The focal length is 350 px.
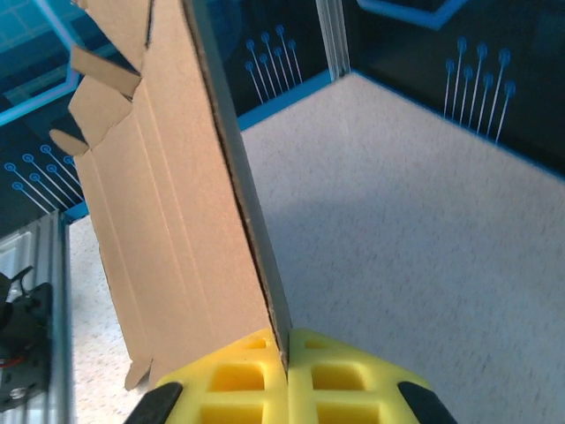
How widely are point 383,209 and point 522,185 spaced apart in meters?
0.19

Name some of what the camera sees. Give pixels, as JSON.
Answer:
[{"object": "cardboard", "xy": [169, 195]}]

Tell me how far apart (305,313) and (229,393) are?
0.39m

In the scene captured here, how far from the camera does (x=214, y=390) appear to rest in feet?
0.21

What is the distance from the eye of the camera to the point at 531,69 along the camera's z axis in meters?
0.45

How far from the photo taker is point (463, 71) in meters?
0.54

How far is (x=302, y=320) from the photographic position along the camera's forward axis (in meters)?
0.43

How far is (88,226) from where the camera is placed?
2.231 feet

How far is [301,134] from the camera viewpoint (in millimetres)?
689

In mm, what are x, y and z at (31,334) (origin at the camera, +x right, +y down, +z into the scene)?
(-370, 174, 502)

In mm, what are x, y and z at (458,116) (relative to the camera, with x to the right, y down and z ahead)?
(304, -173, 598)

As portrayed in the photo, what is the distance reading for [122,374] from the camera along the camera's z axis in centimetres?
44.7

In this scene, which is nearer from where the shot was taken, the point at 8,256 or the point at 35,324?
the point at 35,324

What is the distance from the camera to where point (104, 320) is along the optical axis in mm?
515

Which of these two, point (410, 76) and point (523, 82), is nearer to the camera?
point (523, 82)

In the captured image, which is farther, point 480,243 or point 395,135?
point 395,135

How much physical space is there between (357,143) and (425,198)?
6.97 inches

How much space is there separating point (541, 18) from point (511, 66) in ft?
0.22
